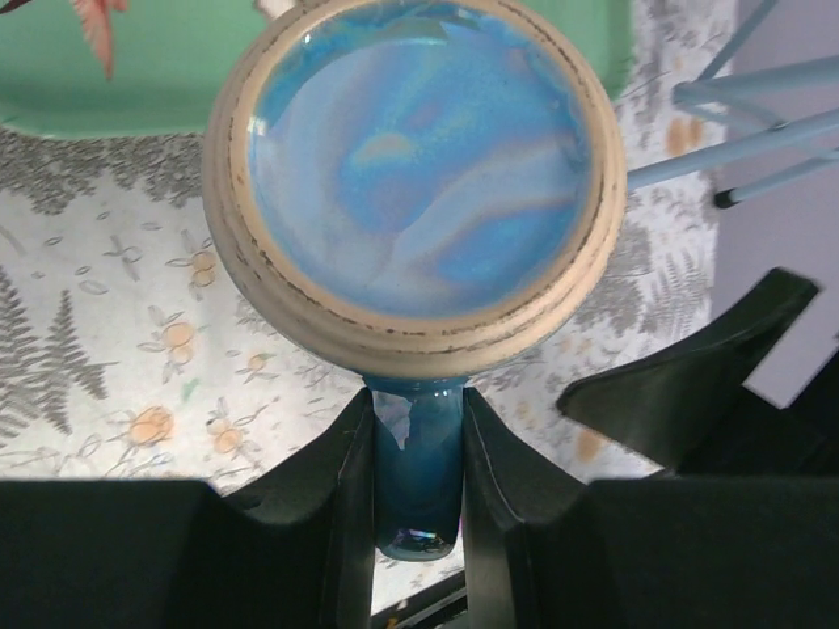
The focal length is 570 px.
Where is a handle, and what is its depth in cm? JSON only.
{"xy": [418, 405], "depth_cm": 11.3}
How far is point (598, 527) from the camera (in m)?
0.04
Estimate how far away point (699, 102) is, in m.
0.47
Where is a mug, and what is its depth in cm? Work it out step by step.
Location: (414, 164)
Opposite edges: (279, 330), (620, 143)
Size in the image = √((620 − 279)² + (330 − 143)²) = 389 px
Physical size ≈ 6.9 cm
Depth = focal length × physical size ÷ size in the image = 570 × 6.9 ÷ 389 = 10.1 cm
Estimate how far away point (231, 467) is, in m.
0.29
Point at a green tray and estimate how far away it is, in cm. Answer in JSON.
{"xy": [9, 62], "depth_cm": 20.8}
